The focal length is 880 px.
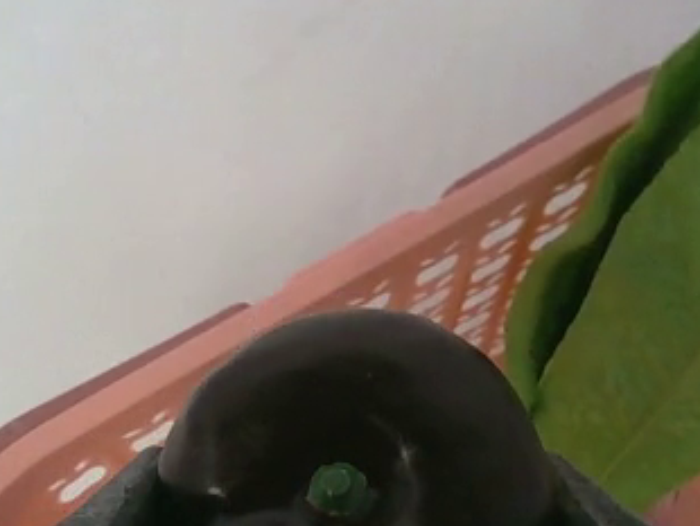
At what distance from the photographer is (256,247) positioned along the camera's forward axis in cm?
40.3

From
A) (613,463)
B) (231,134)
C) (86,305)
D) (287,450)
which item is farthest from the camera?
(231,134)

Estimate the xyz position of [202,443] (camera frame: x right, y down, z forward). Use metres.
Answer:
(-0.020, 0.025, 0.121)

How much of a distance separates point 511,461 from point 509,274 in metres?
0.171

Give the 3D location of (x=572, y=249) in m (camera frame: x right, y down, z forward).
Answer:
(0.061, -0.003, 0.242)

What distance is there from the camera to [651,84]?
0.712 ft

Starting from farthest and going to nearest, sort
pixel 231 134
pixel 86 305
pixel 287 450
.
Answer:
1. pixel 231 134
2. pixel 86 305
3. pixel 287 450

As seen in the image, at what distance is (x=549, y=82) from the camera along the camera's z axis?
441 millimetres

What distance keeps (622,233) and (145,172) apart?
25.0cm

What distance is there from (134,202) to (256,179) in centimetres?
5.6

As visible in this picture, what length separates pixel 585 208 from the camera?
0.236 metres

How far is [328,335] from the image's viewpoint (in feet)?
0.416

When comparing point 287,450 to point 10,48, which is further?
point 10,48

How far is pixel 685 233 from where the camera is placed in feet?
0.730

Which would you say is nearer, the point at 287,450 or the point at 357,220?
the point at 287,450

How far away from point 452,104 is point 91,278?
18.8 centimetres

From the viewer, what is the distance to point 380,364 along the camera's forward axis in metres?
0.122

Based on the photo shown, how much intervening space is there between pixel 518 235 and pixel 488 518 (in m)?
0.156

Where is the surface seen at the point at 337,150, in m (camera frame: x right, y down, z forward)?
(-0.006, -0.052, 0.424)

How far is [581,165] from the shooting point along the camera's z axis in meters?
0.241

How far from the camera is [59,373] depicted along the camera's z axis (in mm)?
377

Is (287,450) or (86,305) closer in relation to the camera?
(287,450)

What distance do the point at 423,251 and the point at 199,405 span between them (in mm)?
116
